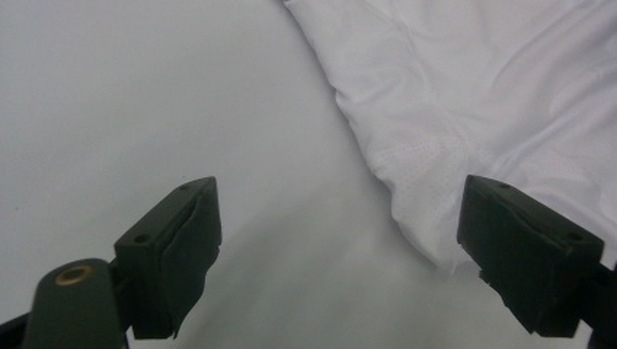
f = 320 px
Input: Estimate the camera's range to the spot at pixel (515, 326). Use centimetres.
Output: 13.3
Input: At what distance from the camera does the spot at pixel (79, 274) appear (centimetres)?
Output: 6.2
Input: Estimate how far from the lens the spot at pixel (66, 28) is. Use centimetres.
Output: 16.0
Input: How far apart, point to point, are the spot at pixel (45, 183) and the spot at pixel (79, 274) (centimetres)?
Output: 9.4
Input: Depth estimate for the spot at pixel (414, 253), please. Use centimetres.
Output: 14.0
Input: If you stretched a string from the spot at pixel (66, 28) straight to the spot at pixel (316, 317), how long would it be (centimetres)?
Output: 18.6
Input: Is the spot at pixel (558, 165) or is the spot at pixel (45, 183) the farther one from the camera?
Output: spot at pixel (558, 165)
